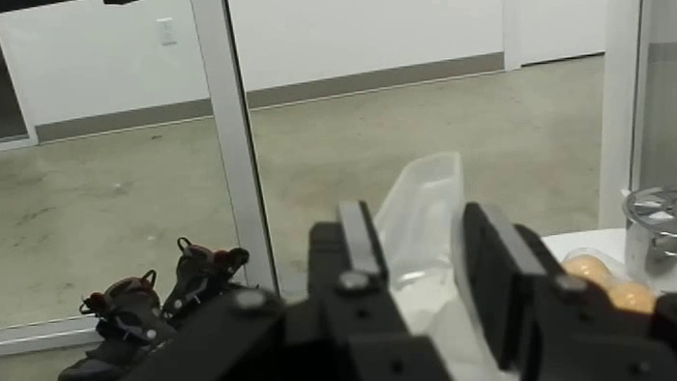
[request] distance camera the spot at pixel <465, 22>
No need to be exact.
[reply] approximately 12 ft
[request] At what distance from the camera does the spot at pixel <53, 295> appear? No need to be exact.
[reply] approximately 8 ft
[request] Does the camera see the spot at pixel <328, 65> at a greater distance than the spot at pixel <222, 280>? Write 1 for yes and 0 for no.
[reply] 1
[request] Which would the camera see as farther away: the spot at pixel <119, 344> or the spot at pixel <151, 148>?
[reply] the spot at pixel <151, 148>
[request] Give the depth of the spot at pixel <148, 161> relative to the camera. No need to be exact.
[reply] approximately 9 ft
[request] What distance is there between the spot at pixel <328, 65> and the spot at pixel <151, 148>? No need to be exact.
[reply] approximately 4 ft
